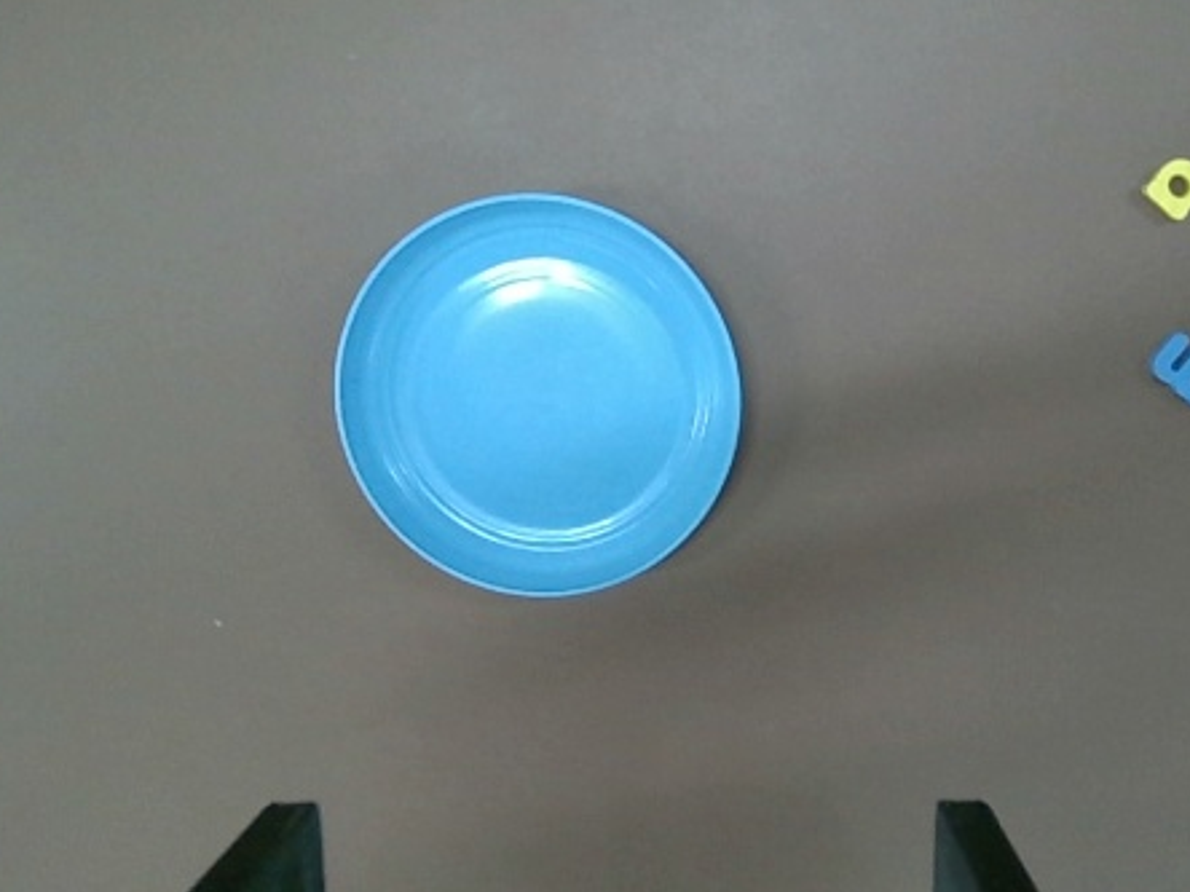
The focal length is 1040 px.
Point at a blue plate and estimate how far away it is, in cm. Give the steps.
Location: (537, 360)
Endpoints: (392, 250), (682, 540)
Span in pixels = √((682 - 392)² + (540 - 250)²) = 410 px
Real span ≈ 19.8 cm
Distance = focal length · real span / span in pixels = 1040 · 19.8 / 410 = 50.2 cm
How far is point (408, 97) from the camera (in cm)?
50.2
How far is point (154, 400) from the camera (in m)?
0.53
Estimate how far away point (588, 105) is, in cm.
50.0
